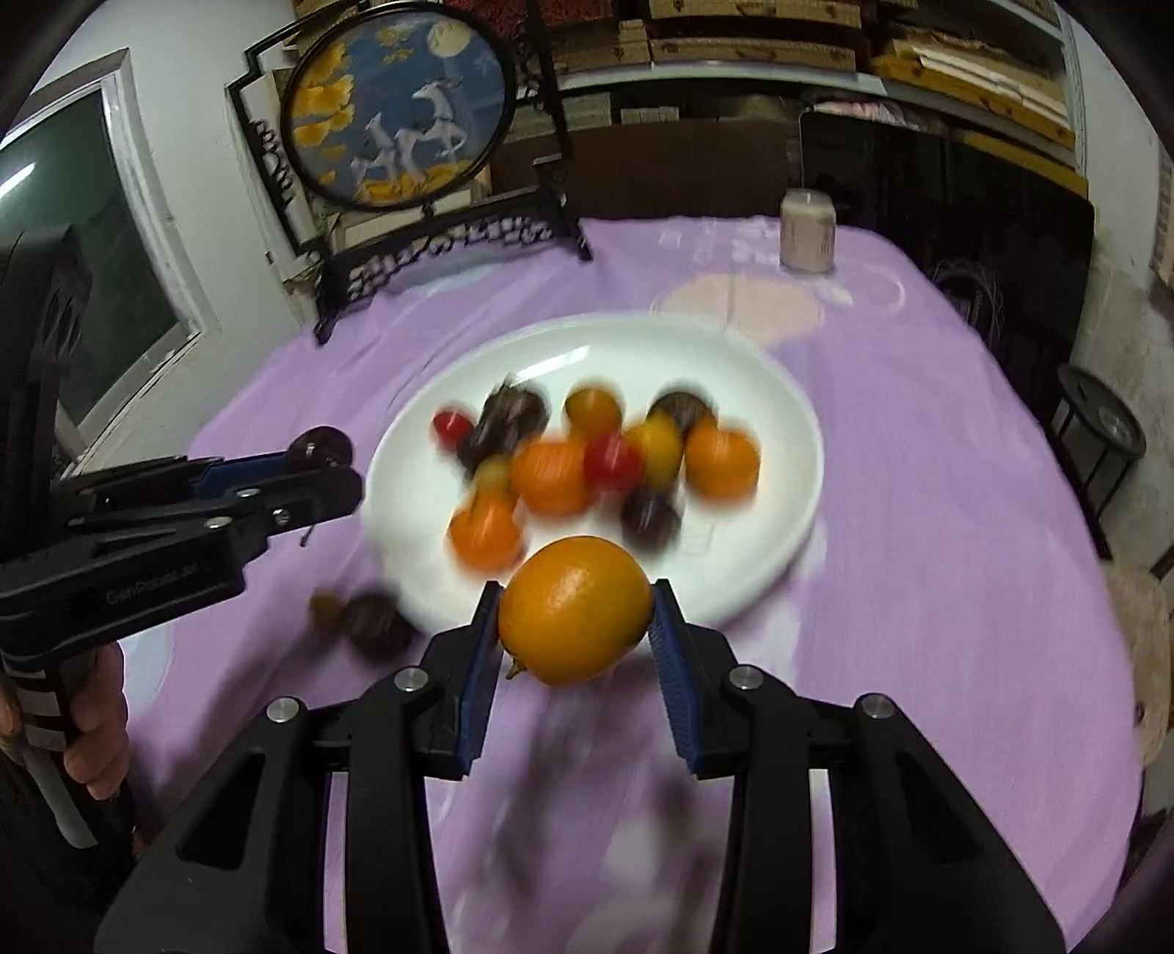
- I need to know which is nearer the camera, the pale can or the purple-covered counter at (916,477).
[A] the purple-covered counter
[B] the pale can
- A
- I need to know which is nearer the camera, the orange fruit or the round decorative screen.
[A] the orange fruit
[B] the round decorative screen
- A
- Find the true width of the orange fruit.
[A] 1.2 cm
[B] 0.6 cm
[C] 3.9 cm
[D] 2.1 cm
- C
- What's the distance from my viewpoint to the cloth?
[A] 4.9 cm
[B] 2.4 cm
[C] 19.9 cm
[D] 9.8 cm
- C
